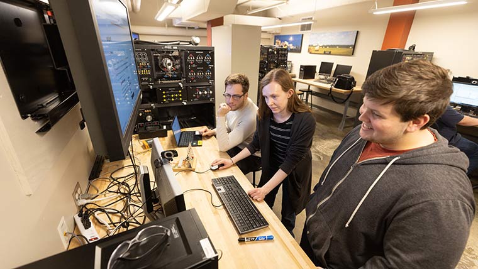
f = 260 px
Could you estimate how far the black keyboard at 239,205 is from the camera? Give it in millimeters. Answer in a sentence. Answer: From the viewpoint of this photo, the black keyboard at 239,205 is 1253 millimeters away.
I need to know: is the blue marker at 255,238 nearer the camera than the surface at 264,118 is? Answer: yes
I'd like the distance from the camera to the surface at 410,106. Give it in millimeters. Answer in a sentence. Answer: The surface at 410,106 is at a depth of 834 millimeters.
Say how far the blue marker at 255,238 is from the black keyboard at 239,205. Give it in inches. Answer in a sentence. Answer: A straight line from the blue marker at 255,238 to the black keyboard at 239,205 would be 8.0 inches long.
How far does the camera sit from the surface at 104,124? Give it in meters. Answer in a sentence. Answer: Looking through the camera, the surface at 104,124 is about 0.895 meters away.
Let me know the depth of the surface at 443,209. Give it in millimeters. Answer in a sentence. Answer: In camera coordinates, the surface at 443,209 has a depth of 783 millimeters.
